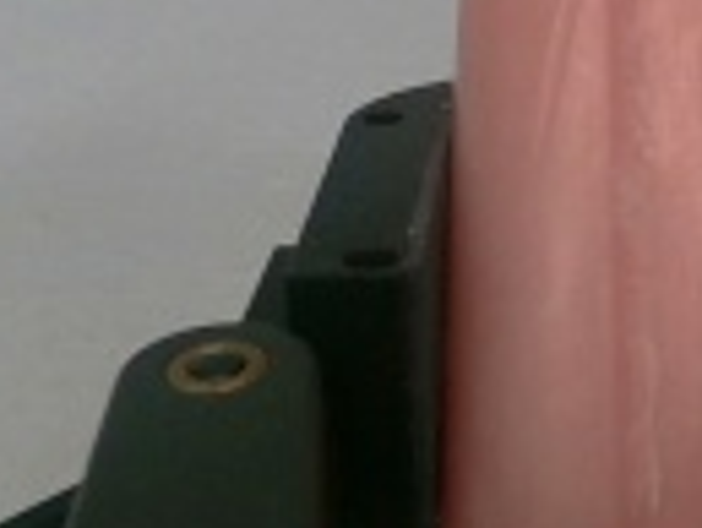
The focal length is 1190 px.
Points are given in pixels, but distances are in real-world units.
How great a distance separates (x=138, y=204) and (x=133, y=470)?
113 millimetres

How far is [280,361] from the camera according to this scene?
3.15 inches

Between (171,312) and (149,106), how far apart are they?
0.034m

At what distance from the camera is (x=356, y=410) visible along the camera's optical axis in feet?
0.274

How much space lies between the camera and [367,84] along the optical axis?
0.614 ft

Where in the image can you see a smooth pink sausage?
(650, 351)

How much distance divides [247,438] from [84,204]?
0.115 m

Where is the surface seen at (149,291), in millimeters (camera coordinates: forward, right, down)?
(176, -27, 4)

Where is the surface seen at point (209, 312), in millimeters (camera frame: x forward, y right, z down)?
(174, -19, 7)

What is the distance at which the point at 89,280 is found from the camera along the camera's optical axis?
0.177 meters

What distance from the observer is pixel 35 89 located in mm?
188

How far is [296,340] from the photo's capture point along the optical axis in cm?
8.2

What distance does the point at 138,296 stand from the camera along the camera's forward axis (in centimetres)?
17.5

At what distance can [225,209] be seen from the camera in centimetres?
18.0
